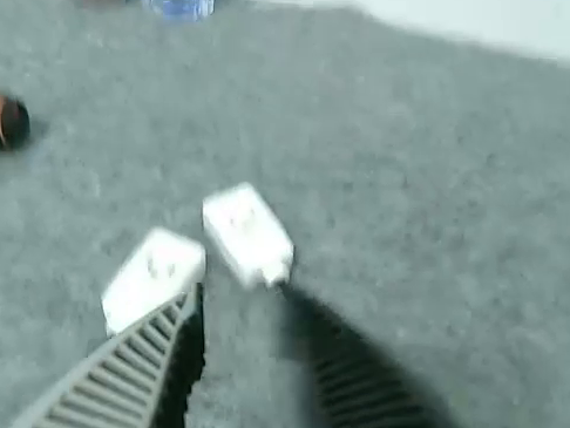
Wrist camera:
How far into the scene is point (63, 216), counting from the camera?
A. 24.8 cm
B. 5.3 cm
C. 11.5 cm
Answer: A
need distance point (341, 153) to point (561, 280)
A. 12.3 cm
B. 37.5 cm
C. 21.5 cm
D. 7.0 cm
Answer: A
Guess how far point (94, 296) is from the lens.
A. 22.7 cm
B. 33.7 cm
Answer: A
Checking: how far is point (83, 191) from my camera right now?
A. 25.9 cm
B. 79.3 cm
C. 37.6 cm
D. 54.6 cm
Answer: A
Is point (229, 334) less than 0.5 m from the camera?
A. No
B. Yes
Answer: B
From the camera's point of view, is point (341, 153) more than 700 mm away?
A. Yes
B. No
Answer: B
